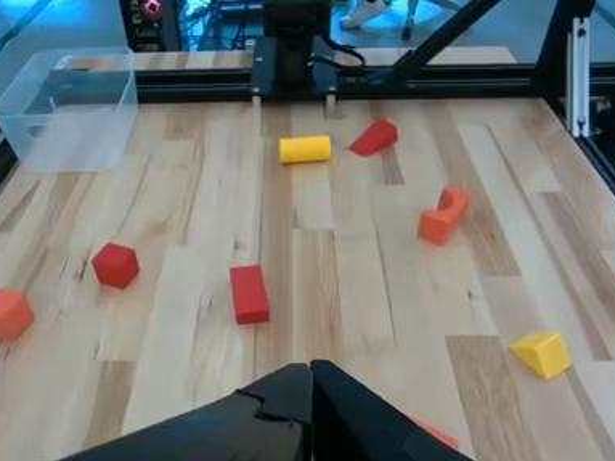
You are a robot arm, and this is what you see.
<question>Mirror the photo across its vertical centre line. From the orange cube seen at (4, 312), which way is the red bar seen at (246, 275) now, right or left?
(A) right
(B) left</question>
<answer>B</answer>
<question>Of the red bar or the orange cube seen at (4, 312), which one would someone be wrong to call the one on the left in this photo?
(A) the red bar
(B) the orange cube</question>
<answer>A</answer>
